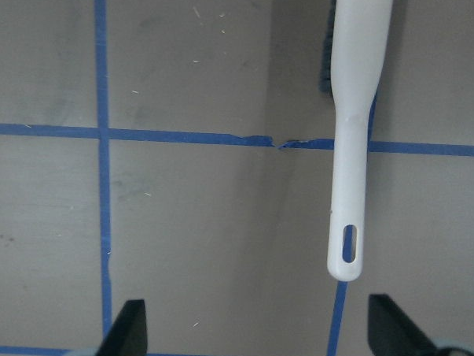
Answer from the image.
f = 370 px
### How far is the white brush handle near (364, 3) from the end of the gripper fingers? Measure in centimetres. Just the number.
22.0

